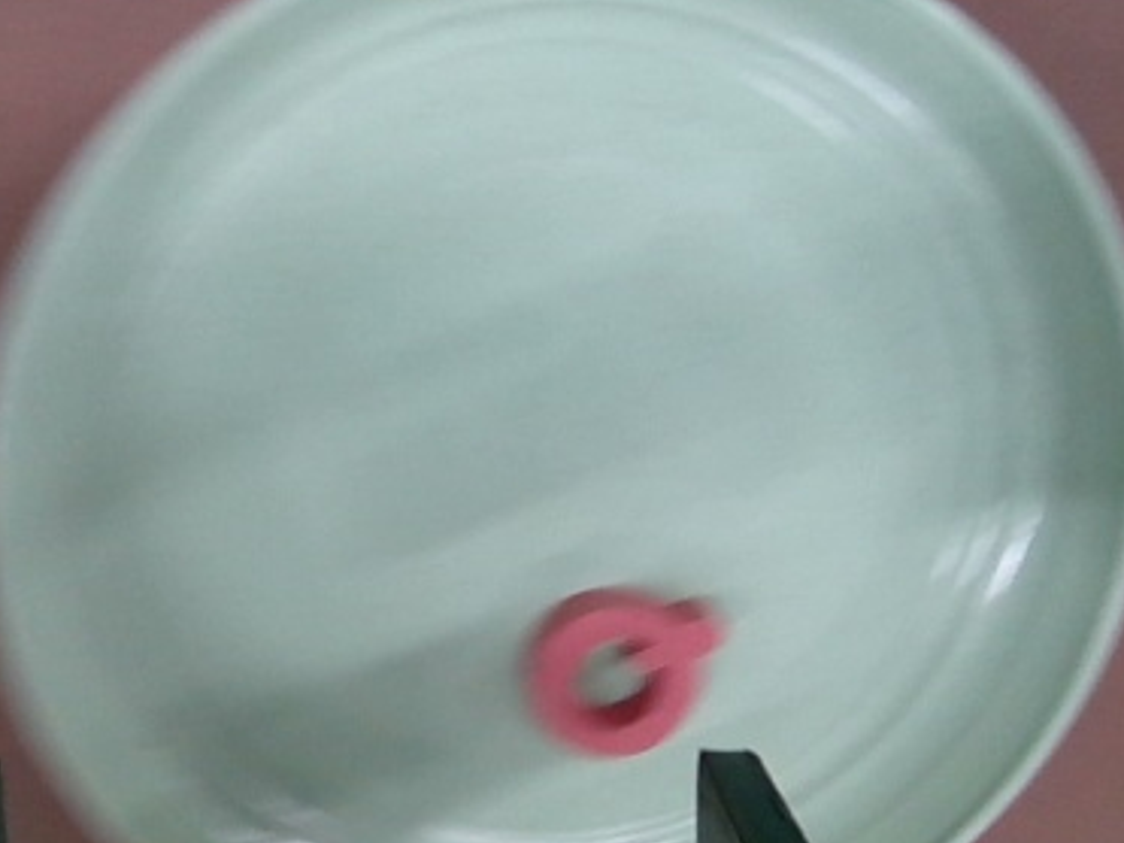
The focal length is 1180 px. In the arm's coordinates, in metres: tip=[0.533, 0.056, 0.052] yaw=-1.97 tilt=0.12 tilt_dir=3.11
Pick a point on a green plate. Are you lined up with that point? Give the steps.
Green plate: pixel (574, 244)
Going straight down, the gripper lands at: (353, 599)
Offset right in the image ≈ 0.041 m
Offset up in the image ≈ 0.066 m
Image right, in the arm's axes = (cos(yaw), sin(yaw)) = (cos(-1.97), sin(-1.97)) = (-0.389, -0.921)
Image up, in the arm's axes = (-sin(yaw), cos(yaw)) = (0.921, -0.389)
Move = offset right × image right + offset up × image up = 0.041 × (-0.389, -0.921) + 0.066 × (0.921, -0.389) = (0.045, -0.063) m
Goal = tip + move = (0.533, 0.056) + (0.045, -0.063) = (0.578, -0.007) m
Distance to move = √(0.045² + (-0.063)²) = 0.077 m
Lined up (within 0.02 m)? 0.077 ≥ 0.02, so no
